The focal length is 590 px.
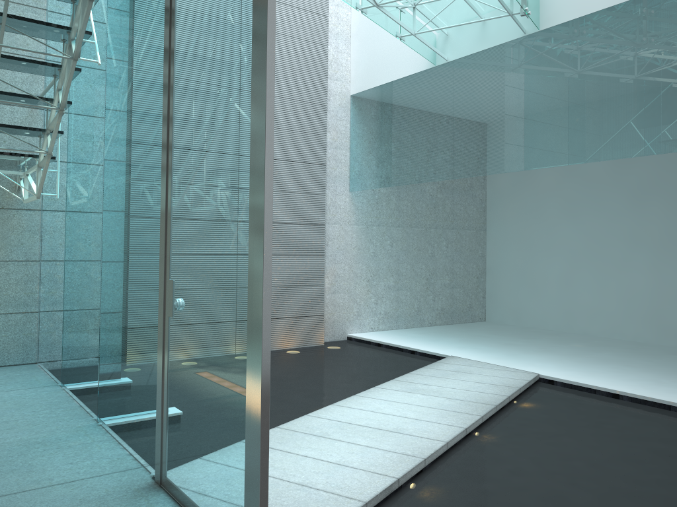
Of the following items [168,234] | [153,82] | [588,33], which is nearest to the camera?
[168,234]

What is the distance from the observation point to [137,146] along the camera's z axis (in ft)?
8.72

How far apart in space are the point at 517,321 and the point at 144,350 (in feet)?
19.0

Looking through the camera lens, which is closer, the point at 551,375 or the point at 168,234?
the point at 168,234

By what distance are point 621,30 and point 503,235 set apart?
385cm

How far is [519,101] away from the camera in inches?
184

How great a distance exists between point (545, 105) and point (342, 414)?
281 centimetres

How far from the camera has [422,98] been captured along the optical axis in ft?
18.3

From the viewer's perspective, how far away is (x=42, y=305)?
449 cm

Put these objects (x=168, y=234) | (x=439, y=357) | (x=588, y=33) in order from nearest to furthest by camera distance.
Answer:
(x=168, y=234) → (x=588, y=33) → (x=439, y=357)

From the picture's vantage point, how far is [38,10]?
15.3 ft

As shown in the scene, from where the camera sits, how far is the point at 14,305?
4533mm

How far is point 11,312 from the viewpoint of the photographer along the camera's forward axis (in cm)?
452

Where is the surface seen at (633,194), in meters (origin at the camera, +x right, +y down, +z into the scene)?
(3.14, -0.41, 6.23)

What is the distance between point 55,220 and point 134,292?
1.92 m

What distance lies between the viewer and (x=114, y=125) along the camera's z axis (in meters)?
2.98

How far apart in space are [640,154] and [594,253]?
2915 mm

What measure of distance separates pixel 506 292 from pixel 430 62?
11.1 ft

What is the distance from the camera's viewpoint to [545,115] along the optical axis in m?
4.49

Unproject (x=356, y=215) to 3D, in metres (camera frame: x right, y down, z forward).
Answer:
(0.20, -0.20, 6.53)

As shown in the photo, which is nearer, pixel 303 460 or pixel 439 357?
pixel 303 460

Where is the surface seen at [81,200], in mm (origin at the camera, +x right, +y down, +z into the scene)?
(-1546, -198, 3528)
